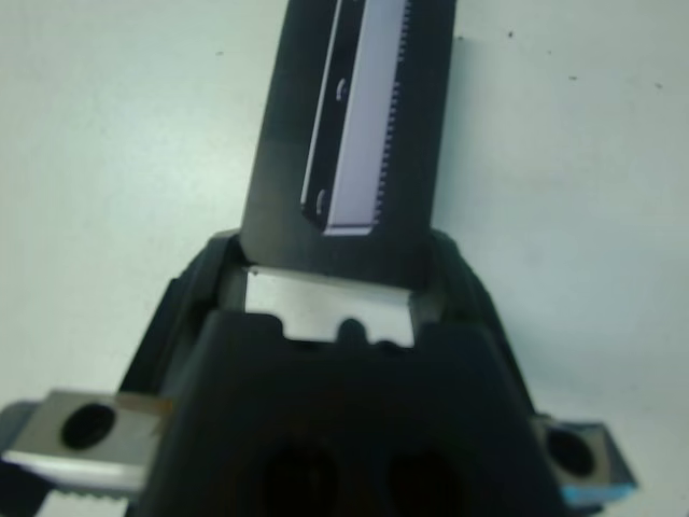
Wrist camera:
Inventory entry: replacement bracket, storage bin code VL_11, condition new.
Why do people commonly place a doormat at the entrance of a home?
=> A doormat allows people to wipe dirt and moisture from their shoes before entering.
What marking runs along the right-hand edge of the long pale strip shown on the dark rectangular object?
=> A row of small, tooth-like marks
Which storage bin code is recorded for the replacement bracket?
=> The recorded storage bin code is VL_11.
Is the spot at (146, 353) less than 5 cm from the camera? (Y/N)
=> N.
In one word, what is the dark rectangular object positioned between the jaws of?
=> Gripper
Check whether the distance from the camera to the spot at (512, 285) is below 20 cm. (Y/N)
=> Y.
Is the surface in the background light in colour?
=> Yes, it is light.
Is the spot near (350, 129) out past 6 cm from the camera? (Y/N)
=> Y.
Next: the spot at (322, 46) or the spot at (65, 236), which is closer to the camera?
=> The spot at (322, 46).
